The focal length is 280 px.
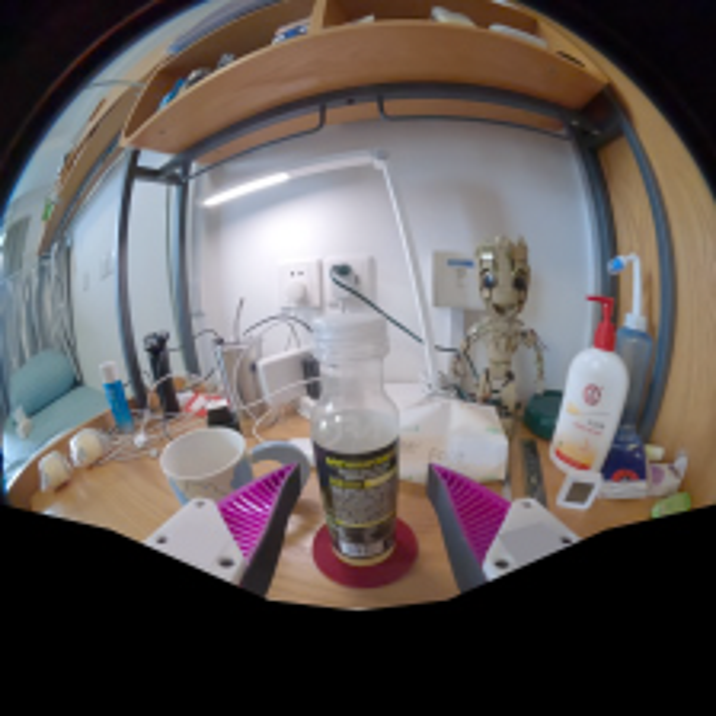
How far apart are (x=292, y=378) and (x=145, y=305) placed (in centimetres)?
53.2

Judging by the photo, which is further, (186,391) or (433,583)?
(186,391)

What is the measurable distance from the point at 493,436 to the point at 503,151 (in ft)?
1.542

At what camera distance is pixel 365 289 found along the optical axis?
46.8 centimetres

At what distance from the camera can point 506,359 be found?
12.13 inches

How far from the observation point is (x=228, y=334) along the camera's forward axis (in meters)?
0.574

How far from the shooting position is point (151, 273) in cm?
54.9

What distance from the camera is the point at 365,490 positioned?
135 millimetres

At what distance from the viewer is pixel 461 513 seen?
95 millimetres

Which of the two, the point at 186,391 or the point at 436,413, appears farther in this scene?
the point at 186,391

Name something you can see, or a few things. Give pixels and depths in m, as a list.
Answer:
- round pink coaster [365,576]: 0.164 m
- bottle [356,449]: 0.128 m

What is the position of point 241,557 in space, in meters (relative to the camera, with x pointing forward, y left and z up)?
(0.062, 0.036, -0.061)

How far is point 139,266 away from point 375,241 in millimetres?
643

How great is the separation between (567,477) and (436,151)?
0.526 metres

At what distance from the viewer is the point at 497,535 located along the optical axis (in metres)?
0.072

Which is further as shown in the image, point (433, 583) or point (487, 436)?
point (487, 436)

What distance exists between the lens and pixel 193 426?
401 millimetres

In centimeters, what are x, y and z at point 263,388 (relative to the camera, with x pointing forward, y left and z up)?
(41.4, 14.9, -4.9)
